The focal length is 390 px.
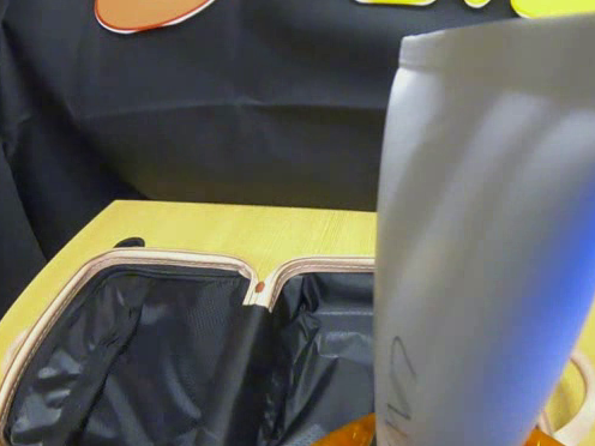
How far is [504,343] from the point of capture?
0.050 m

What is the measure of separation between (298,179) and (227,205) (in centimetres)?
13.7

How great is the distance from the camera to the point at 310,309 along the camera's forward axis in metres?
0.373

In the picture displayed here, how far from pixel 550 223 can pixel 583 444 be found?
331 millimetres

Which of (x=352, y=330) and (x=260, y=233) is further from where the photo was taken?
(x=260, y=233)

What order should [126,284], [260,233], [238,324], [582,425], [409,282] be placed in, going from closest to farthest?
1. [409,282]
2. [582,425]
3. [238,324]
4. [126,284]
5. [260,233]

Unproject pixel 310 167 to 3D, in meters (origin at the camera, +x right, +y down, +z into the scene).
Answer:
(0.015, -0.091, 0.554)

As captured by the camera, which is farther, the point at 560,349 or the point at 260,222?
the point at 260,222

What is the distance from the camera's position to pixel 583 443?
205 mm

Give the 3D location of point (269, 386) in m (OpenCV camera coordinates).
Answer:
(-0.031, 0.143, 0.283)

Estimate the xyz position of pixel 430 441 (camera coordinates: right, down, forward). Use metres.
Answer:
(0.025, 0.054, 0.067)

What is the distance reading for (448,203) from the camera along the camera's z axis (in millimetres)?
57

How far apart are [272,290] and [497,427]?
29.7cm

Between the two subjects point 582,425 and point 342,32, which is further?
point 342,32

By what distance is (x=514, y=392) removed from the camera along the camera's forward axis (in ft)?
0.175

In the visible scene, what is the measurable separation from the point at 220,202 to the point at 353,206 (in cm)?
22.1

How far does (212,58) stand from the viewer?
502 mm

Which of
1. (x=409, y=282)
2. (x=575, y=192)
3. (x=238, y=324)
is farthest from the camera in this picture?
(x=238, y=324)

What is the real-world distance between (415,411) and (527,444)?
2.42 inches

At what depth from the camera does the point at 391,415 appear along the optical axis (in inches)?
3.01

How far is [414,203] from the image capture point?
6.5cm

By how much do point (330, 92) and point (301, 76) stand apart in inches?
1.89

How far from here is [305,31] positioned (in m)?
0.449
